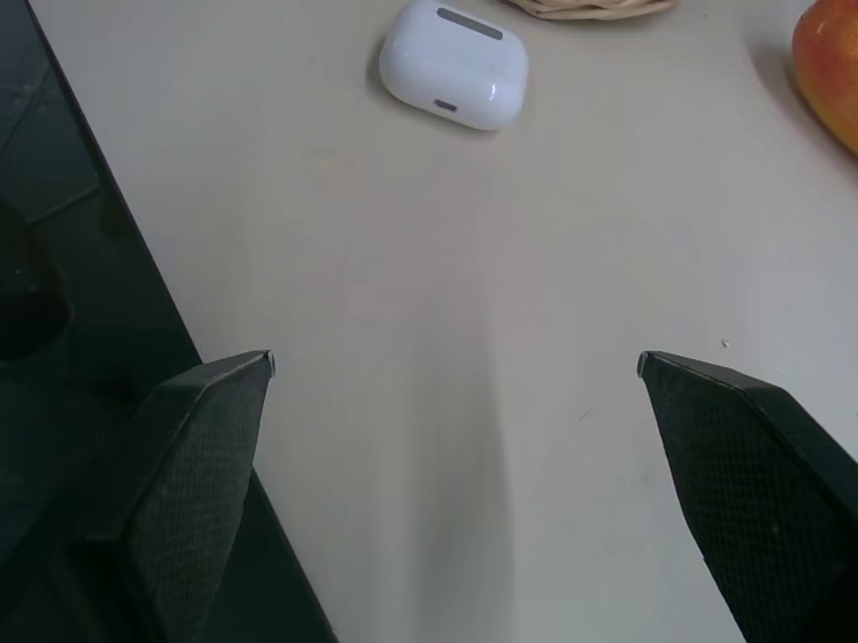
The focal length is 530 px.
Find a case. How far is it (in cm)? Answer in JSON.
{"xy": [453, 62], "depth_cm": 20.0}
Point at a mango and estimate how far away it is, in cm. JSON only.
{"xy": [829, 82], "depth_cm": 27.5}
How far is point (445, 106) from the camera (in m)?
0.199
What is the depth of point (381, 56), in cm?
20.4
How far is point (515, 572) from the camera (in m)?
0.139
